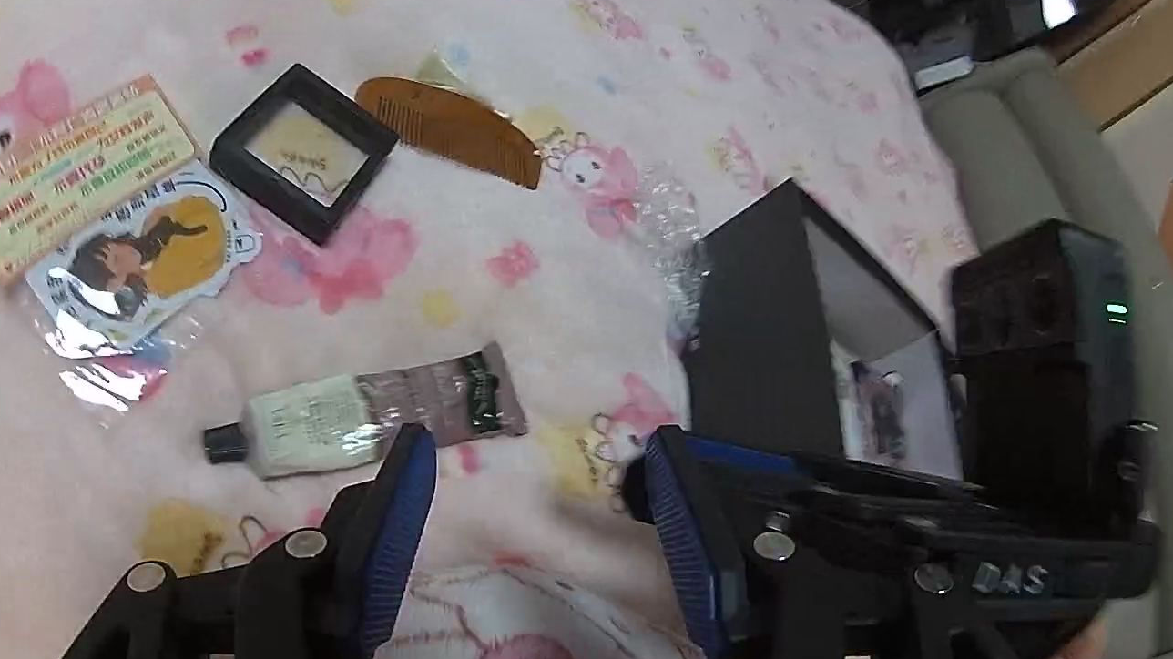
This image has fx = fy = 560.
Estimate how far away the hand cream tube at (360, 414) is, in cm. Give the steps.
Physical span ≈ 3.6 cm
Edges: (353, 376), (371, 464)
Span in the image = √((371 - 353)² + (464 - 376)²) = 90 px
Distance = focal length · physical span / span in the image = 560 · 3.6 / 90 = 22.4 cm
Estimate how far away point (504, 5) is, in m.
0.38
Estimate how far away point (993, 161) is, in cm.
100.8
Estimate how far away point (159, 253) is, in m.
0.18
